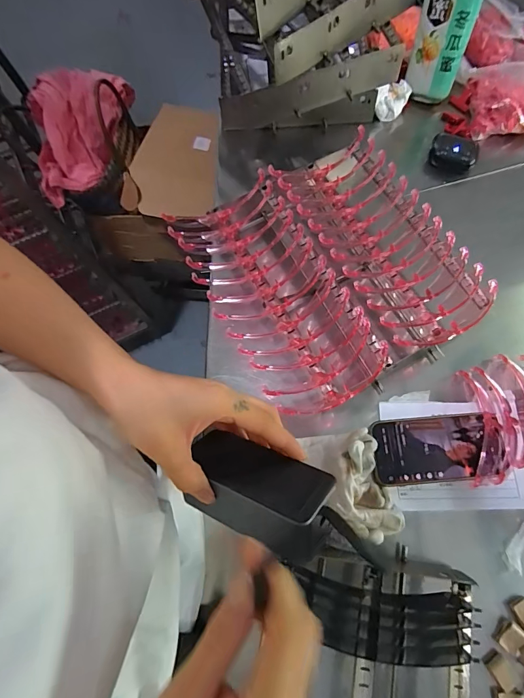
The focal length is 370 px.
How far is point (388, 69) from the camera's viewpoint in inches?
21.11

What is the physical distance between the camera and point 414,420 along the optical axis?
1.440ft

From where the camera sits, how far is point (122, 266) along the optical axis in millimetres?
1180

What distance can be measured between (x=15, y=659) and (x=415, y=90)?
80.5 cm

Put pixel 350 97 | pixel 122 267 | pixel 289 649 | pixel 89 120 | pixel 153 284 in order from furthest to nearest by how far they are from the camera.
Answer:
pixel 153 284, pixel 122 267, pixel 89 120, pixel 350 97, pixel 289 649

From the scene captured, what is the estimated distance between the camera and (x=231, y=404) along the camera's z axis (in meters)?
0.29

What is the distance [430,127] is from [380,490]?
0.67 metres

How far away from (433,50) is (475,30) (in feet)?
0.48

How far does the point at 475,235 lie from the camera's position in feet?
1.72

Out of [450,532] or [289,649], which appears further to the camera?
[450,532]

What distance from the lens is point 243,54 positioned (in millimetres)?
661

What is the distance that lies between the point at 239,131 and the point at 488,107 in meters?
0.41

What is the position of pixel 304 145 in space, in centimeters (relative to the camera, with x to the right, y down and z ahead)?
(8.1, -35.7, 65.5)

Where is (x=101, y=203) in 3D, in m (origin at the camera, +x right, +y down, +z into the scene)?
(-0.351, -0.326, 0.893)

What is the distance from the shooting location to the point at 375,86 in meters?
0.56

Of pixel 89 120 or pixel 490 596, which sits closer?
pixel 490 596

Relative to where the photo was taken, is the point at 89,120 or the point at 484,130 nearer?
the point at 484,130

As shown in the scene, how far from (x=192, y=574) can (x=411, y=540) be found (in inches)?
10.01

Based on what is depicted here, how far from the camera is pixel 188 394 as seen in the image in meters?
0.29

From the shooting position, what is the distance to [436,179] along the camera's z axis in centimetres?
58.6

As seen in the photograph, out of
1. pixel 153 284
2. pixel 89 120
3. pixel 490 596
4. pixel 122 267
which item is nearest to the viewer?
pixel 490 596

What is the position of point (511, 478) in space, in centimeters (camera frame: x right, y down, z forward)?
(30.1, 15.6, 41.4)

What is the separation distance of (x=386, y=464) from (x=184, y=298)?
113.4cm
